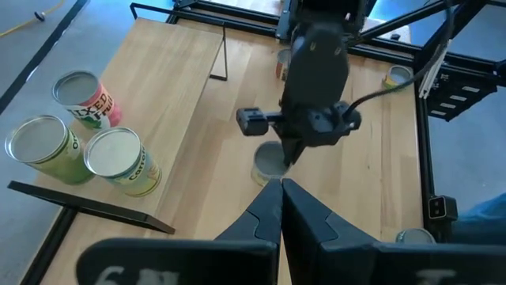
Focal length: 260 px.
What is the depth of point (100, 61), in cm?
168.1
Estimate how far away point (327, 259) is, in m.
0.055
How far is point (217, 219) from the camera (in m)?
0.526
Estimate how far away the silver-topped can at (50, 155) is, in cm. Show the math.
Physical size ≈ 6.6 cm
Opposite edges: (43, 172), (64, 125)
Size in pixels = √((64 − 43)² + (172 − 125)²) = 51 px
Distance = focal length × physical size ÷ size in pixels = 260 × 6.6 ÷ 51 = 33.6 cm
